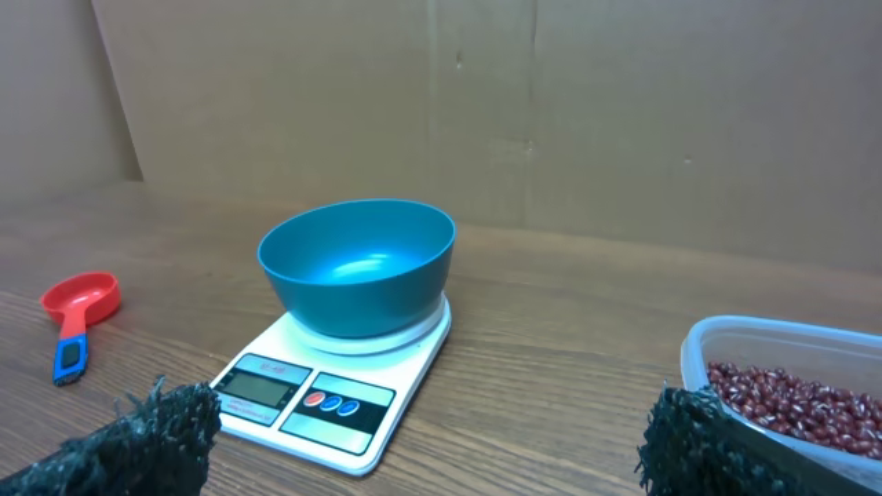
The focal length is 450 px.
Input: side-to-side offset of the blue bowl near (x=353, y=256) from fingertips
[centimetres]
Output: left: 9.0
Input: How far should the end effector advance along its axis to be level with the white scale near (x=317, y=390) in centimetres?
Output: 18.6
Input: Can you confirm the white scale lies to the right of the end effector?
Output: No
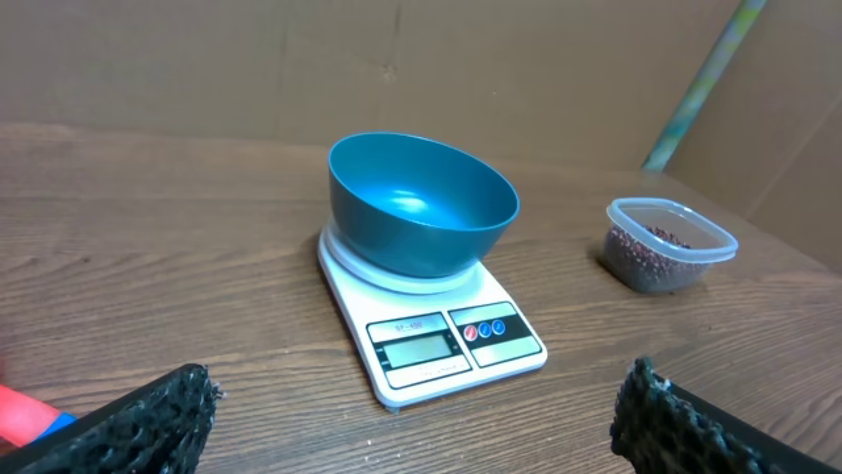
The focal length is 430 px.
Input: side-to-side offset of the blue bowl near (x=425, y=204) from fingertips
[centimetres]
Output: right: 0.3
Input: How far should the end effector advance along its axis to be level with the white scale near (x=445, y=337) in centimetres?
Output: 19.1
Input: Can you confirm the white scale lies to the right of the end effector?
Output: Yes
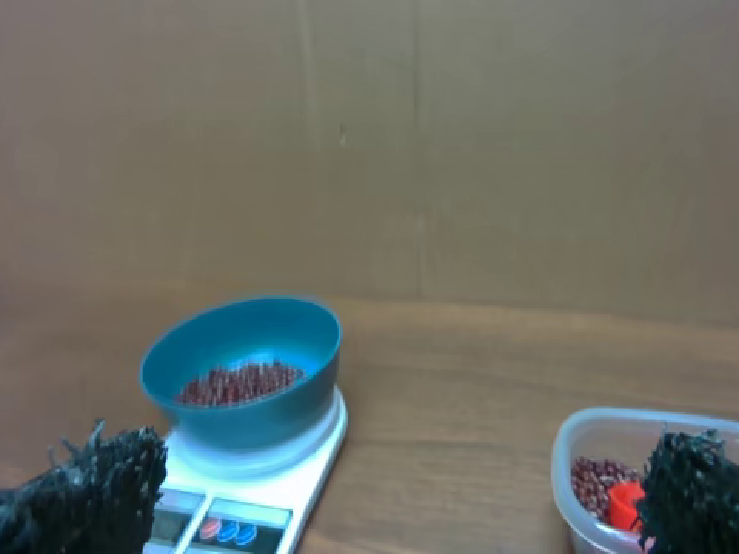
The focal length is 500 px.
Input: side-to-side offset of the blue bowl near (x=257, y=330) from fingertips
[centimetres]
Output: left: 15.8
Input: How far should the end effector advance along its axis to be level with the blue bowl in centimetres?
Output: 36.7
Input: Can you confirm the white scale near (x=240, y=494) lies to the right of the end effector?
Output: No
